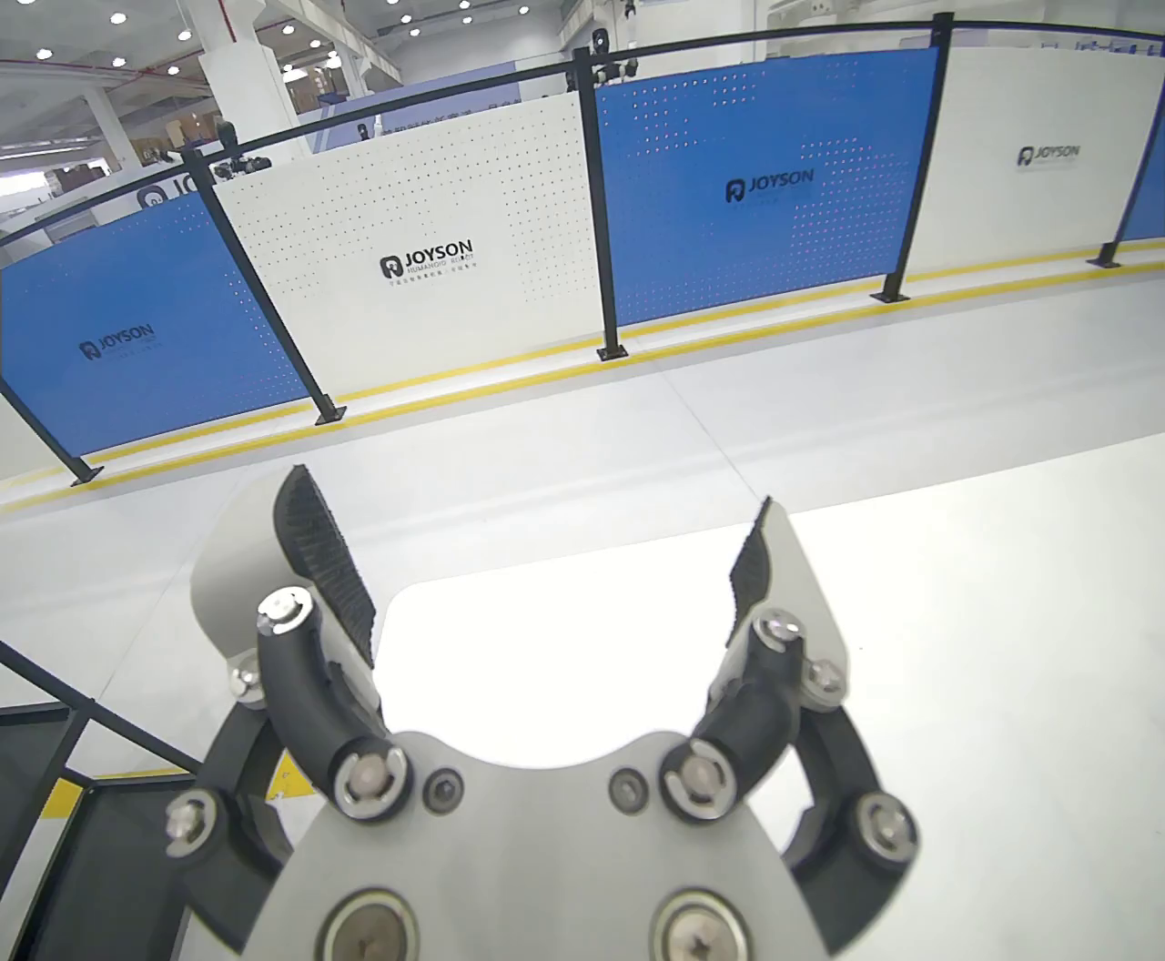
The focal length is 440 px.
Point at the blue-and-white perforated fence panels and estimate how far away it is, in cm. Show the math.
Pixel: (682, 255)
Endpoints: (758, 63), (791, 291)
Size in pixels = √((791 - 758)² + (291 - 63)²) = 230 px
Physical size ≈ 91.9 cm
Depth = focal length · physical size / size in pixels = 440 · 91.9 / 230 = 175.8 cm
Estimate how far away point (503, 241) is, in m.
1.793
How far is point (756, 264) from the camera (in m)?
1.959
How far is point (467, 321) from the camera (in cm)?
199.3
